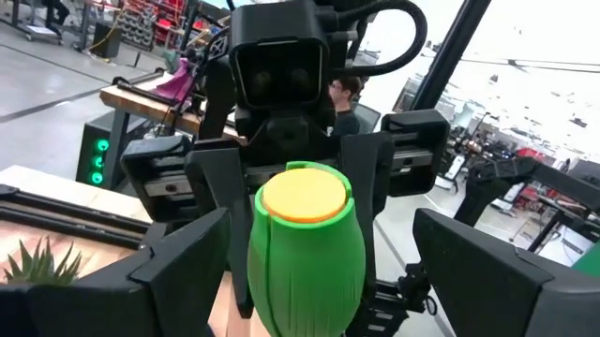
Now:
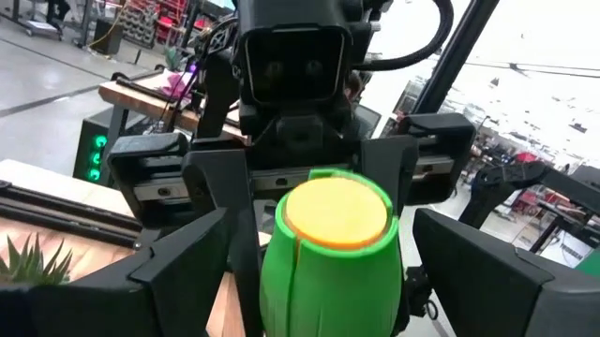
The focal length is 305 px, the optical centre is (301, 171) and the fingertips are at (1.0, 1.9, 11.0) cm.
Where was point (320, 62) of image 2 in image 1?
[303, 69]
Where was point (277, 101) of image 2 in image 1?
[268, 105]
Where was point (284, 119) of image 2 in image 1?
[274, 120]
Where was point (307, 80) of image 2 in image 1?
[293, 86]
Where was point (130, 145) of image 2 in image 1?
[140, 147]
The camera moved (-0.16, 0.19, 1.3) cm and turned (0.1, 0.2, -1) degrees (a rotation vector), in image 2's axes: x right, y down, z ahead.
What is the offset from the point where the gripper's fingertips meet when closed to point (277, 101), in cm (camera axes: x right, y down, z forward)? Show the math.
Same point in image 1: (268, 105)
Lens distortion: small
Corrected for the turn = (268, 105) rotated by (-0.1, -0.2, 1) degrees = (268, 105)
Disparity in x = 268 - 277 = -9 px, too small to triangulate
Estimated depth ≈ 15.4 cm
Right of the camera = (x - centre x) · depth / focal length = (277 - 301) · 15.4 / 305 = -1.2 cm
Down from the camera = (y - centre y) · depth / focal length = (101 - 171) · 15.4 / 305 = -3.5 cm
Offset = (right, down, depth) - fingertips = (-1.2, -3.5, 15.4) - (1.0, 1.9, 11.0) = (-2.2, -5.4, 4.4) cm
Between the fingers? no
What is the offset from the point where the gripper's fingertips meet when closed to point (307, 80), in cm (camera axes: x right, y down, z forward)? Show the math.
Same point in image 1: (293, 86)
Lens distortion: small, but the point shifts too little to triangulate reliably
Estimated depth ≈ 14.9 cm
Right of the camera = (x - centre x) · depth / focal length = (307 - 301) · 14.9 / 305 = 0.3 cm
Down from the camera = (y - centre y) · depth / focal length = (80 - 171) · 14.9 / 305 = -4.4 cm
Offset = (right, down, depth) - fingertips = (0.3, -4.4, 14.9) - (1.0, 1.9, 11.0) = (-0.7, -6.3, 3.9) cm
Between the fingers? no
